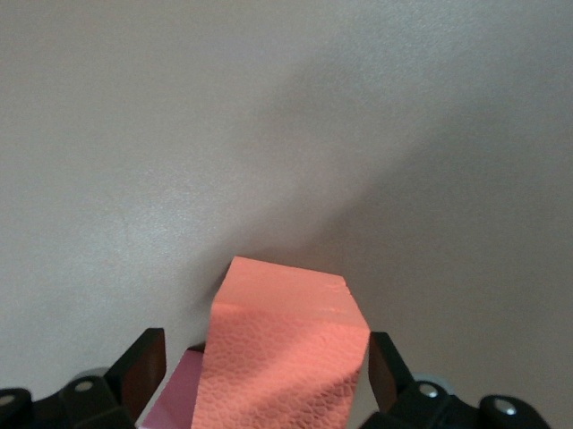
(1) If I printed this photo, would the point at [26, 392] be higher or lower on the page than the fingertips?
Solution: The point at [26, 392] is lower in the photo.
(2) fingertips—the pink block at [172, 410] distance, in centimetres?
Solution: 4.8 cm from the fingertips.
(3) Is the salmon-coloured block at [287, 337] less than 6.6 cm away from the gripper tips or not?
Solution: yes
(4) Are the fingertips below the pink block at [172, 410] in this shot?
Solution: No.
